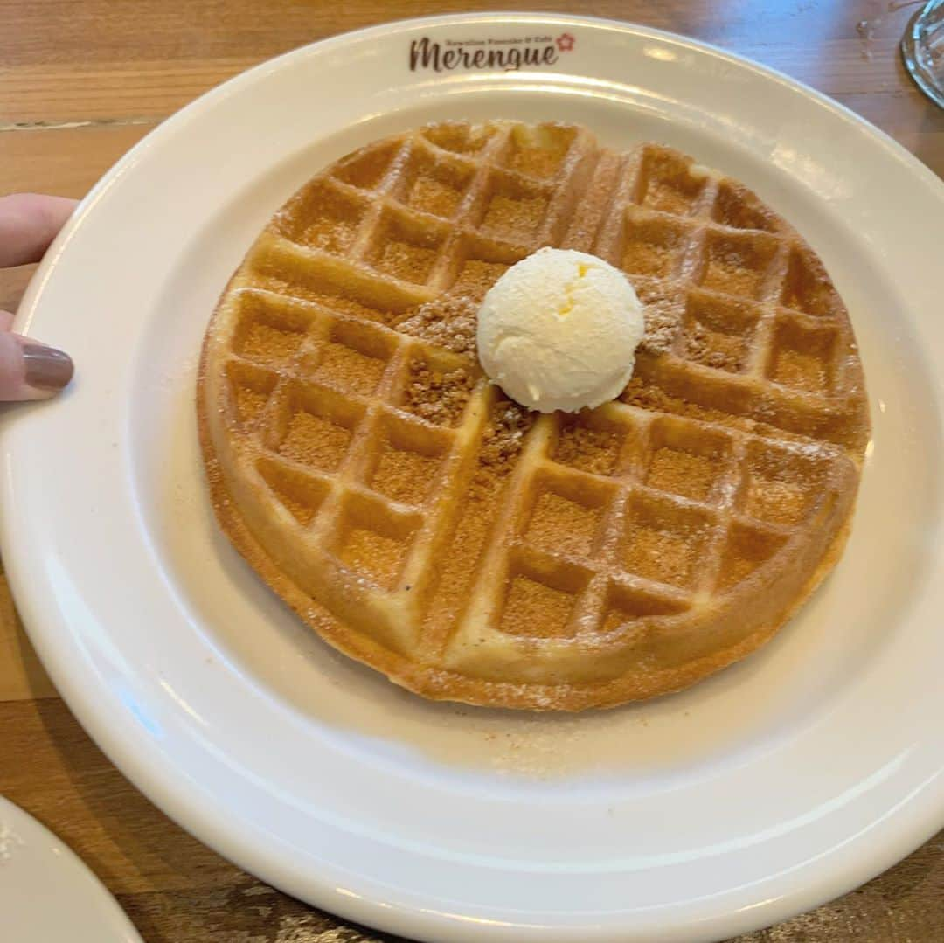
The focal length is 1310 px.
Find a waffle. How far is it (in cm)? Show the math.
Position in the image: (499, 480)
Opposite edges: (202, 366), (858, 480)
Size in the image = √((858 - 202)² + (480 - 366)²) = 666 px
True size ≈ 18.2 cm
Distance = focal length · true size / size in the image = 1310 · 18.2 / 666 = 35.8 cm
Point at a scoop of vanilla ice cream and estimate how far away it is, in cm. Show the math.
Position in the image: (559, 331)
Opposite edges: (482, 365), (637, 299)
Size in the image = √((637 - 482)² + (365 - 299)²) = 168 px
True size ≈ 4.4 cm
Distance = focal length · true size / size in the image = 1310 · 4.4 / 168 = 34.3 cm
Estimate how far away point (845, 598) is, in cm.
35.5
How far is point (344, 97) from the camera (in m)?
0.423
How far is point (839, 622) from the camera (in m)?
0.351
